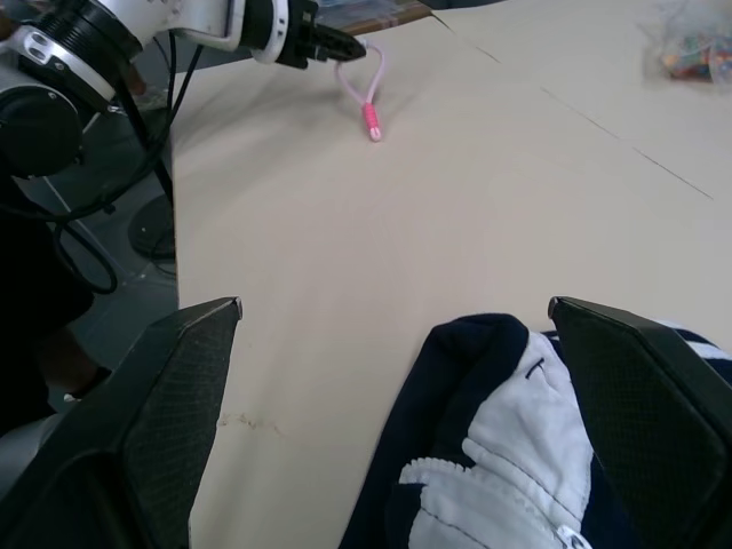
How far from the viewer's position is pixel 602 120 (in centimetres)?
41.2

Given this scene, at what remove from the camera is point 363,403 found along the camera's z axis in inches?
9.55

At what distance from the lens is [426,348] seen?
23.4cm

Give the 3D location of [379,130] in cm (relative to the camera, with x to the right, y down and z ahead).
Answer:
(1.8, -13.5, 42.7)

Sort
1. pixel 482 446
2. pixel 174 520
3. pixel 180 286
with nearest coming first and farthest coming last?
pixel 174 520, pixel 482 446, pixel 180 286

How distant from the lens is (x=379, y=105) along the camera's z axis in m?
0.475

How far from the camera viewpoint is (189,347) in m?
0.074

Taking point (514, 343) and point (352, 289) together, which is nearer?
point (514, 343)

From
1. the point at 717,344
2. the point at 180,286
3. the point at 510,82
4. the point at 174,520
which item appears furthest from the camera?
the point at 510,82

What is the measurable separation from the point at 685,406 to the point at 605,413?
2.1cm

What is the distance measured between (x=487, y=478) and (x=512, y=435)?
0.070ft

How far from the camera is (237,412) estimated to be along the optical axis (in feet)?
0.815

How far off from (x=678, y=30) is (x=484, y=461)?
22.35 inches

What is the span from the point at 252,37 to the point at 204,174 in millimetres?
130

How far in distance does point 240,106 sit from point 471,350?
0.420 m

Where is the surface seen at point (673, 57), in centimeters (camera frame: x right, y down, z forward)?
(31.9, -22.0, 45.5)

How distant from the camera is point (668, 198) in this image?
327mm

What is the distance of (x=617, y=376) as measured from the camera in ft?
0.252

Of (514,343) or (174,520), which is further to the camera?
(514,343)

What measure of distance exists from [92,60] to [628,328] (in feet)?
1.201

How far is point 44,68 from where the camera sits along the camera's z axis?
296 mm

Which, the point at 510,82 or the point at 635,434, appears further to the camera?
the point at 510,82

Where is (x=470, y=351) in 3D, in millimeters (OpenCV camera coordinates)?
(53, 37, 215)
